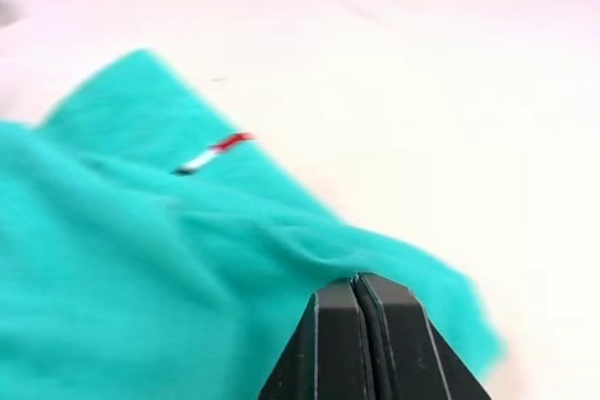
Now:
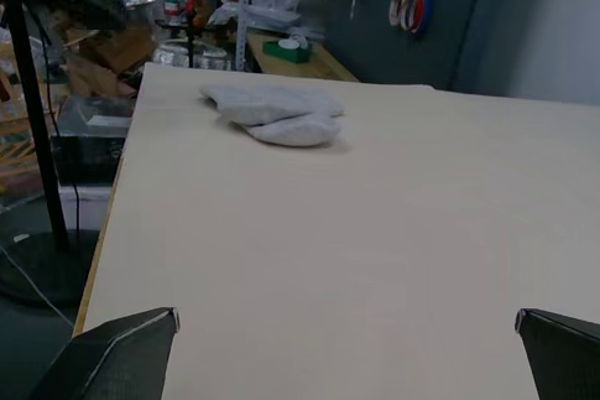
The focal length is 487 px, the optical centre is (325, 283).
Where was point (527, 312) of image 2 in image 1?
on the gripper
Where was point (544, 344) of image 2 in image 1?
on the gripper
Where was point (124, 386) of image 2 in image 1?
on the gripper
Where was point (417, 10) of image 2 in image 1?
out of view
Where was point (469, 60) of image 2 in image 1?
out of view
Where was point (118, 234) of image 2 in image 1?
out of view
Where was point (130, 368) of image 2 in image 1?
on the gripper
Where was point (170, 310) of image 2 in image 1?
on the gripper
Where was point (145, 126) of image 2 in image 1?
out of view
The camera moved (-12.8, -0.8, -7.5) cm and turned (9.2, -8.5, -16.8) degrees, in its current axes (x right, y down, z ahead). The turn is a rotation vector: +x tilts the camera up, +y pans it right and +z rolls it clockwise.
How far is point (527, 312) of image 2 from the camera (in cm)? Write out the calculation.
Same point in image 1: it moves with the camera, so can't triangulate
Estimated depth ≈ 10.0 cm
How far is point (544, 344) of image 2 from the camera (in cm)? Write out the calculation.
Same point in image 1: it moves with the camera, so can't triangulate
Estimated depth ≈ 9.3 cm
